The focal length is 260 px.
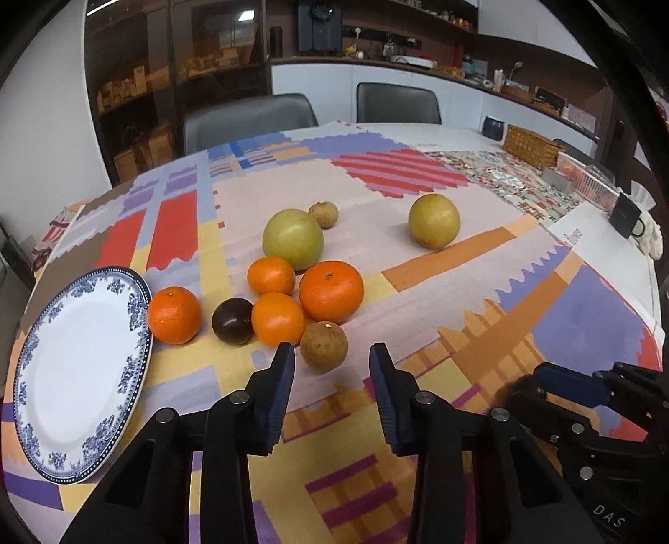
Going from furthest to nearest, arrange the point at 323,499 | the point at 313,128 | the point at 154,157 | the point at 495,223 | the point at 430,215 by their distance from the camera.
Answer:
the point at 154,157
the point at 313,128
the point at 495,223
the point at 430,215
the point at 323,499

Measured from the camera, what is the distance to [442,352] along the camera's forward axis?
0.501 ft

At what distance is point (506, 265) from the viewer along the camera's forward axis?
0.694ft

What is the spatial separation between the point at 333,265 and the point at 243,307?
6.1cm

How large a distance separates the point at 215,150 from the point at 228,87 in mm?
762

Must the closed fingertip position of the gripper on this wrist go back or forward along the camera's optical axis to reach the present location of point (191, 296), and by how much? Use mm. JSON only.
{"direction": "forward", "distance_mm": 22}

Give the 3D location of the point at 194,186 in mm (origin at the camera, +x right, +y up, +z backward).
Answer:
(-218, 156, -344)

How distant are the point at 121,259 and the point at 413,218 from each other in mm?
317

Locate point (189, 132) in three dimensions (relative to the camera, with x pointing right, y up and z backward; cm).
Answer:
(-36.0, 38.5, -49.3)

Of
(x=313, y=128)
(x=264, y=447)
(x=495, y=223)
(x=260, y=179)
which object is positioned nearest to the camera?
(x=264, y=447)

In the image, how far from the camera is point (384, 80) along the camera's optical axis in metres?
0.994

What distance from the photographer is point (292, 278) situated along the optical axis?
0.174 meters

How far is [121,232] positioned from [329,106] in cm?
109.5

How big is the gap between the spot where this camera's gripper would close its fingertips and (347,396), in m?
0.030

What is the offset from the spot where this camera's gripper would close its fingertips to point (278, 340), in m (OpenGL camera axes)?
(-0.030, 0.003, -0.013)

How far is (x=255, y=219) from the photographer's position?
261 mm

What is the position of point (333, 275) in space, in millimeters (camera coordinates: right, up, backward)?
(1, 6, -154)

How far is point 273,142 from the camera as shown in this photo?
49.7cm

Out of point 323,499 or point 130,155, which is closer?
point 323,499

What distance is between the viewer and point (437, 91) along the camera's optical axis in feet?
3.735

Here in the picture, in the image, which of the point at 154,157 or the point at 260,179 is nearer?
the point at 260,179

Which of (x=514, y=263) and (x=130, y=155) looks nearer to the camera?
(x=514, y=263)

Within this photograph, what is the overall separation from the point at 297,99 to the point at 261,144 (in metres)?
0.245

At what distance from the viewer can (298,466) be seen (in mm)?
106

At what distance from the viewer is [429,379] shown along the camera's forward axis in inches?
5.52

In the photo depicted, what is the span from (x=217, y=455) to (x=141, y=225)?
0.343 meters

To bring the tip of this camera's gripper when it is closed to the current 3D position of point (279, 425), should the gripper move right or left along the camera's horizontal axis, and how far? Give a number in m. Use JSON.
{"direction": "left", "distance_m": 0.017}
